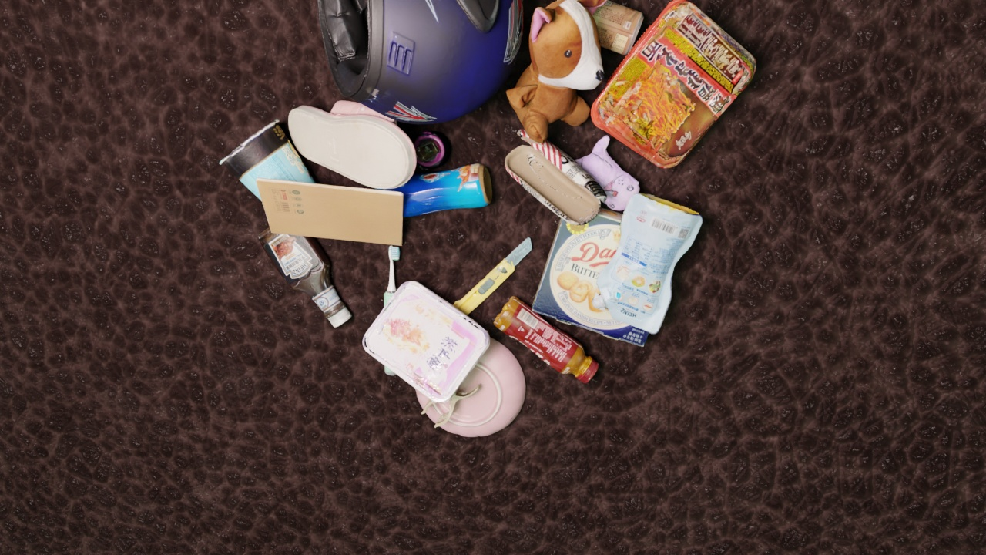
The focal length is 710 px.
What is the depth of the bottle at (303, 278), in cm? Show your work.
Edge pixels: (267, 229), (339, 326)
Physical span across the line of sight ≈ 19.9 cm
Span in pixels = sqrt((339 - 267)^2 + (326 - 229)^2) = 121 px
Depth = focal length * physical span / span in pixels = 710 * 19.9 / 121 = 116.8 cm
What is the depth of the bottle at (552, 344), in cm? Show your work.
Edge pixels: (502, 308), (594, 376)
Physical span across the line of sight ≈ 18.0 cm
Span in pixels = sqrt((594 - 502)^2 + (376 - 308)^2) = 114 px
Depth = focal length * physical span / span in pixels = 710 * 18.0 / 114 = 112.1 cm
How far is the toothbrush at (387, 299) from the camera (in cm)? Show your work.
Edge pixels: (392, 245), (387, 375)
Physical span across the line of sight ≈ 21.4 cm
Span in pixels = sqrt((392 - 387)^2 + (375 - 245)^2) = 130 px
Depth = focal length * physical span / span in pixels = 710 * 21.4 / 130 = 116.9 cm
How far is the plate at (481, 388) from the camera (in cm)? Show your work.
Edge pixels: (434, 426), (520, 365)
Physical span across the line of sight ≈ 17.5 cm
Span in pixels = sqrt((520 - 434)^2 + (426 - 365)^2) = 105 px
Depth = focal length * physical span / span in pixels = 710 * 17.5 / 105 = 118.3 cm
